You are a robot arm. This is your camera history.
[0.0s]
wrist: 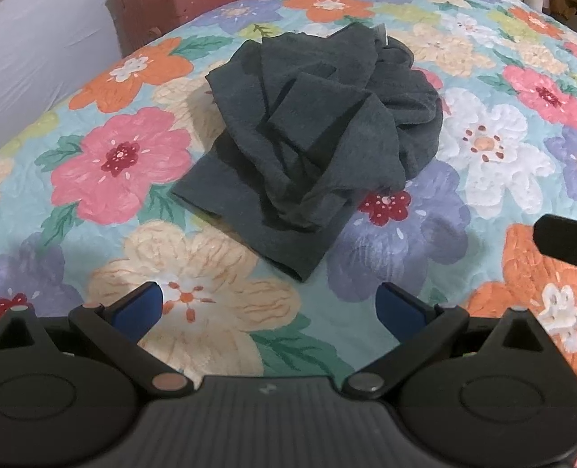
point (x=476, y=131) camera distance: 11.8in.
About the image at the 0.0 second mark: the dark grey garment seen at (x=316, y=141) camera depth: 9.6in.
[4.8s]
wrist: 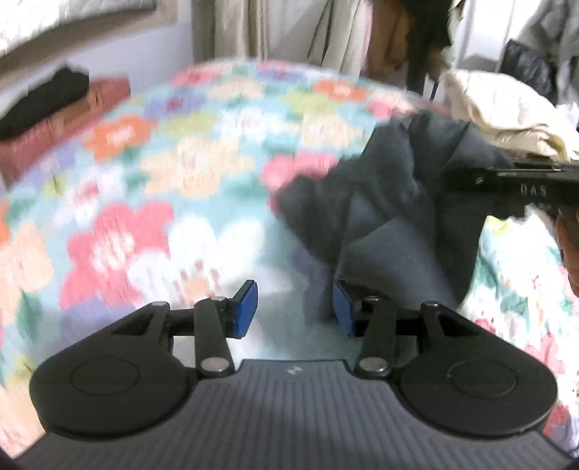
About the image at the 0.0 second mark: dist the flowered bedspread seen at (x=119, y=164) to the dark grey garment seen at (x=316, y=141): 7.8in.
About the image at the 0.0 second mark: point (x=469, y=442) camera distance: 1.7in.
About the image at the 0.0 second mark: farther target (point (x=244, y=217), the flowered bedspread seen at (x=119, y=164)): The flowered bedspread seen at (x=119, y=164).
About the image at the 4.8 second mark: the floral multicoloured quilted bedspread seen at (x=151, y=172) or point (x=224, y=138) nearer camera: The floral multicoloured quilted bedspread seen at (x=151, y=172).
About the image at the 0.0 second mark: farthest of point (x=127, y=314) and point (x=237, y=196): Point (x=237, y=196).
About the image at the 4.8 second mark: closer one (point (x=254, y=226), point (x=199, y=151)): Point (x=254, y=226).
